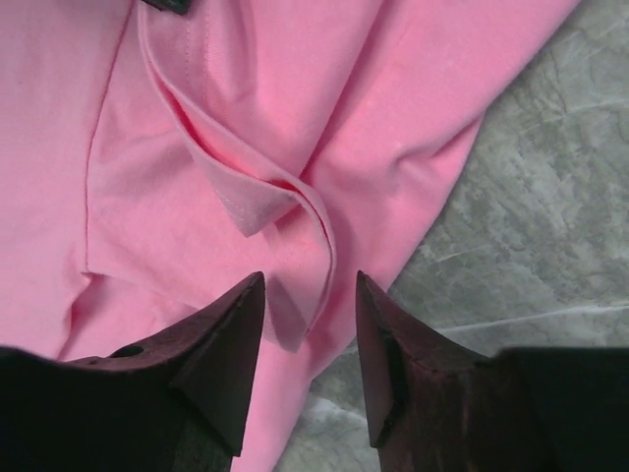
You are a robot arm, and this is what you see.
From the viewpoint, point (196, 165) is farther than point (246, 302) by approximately 1.7 inches.
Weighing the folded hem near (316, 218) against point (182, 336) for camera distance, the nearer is point (182, 336).
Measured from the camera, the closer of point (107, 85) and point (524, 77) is point (524, 77).
